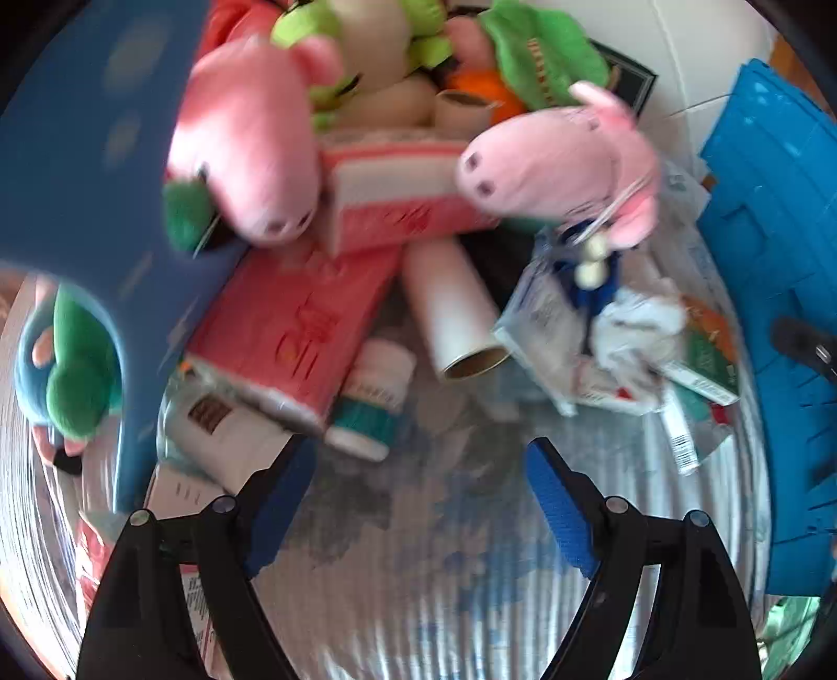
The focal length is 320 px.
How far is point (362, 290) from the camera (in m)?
0.160
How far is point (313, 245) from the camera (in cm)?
16.2
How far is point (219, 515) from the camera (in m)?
0.063
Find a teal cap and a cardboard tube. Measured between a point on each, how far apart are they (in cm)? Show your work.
Teal cap: pixel (372, 403), depth ≈ 16.2 cm
Cardboard tube: pixel (455, 314), depth ≈ 17.2 cm
Difference in the image plane ≈ 6.4 cm
Depth difference = 17.2 − 16.2 = 1.0 cm
Straight-line distance = √(difference in the image plane² + depth difference²) = √(6.4² + 1.0²) = 6.5 cm
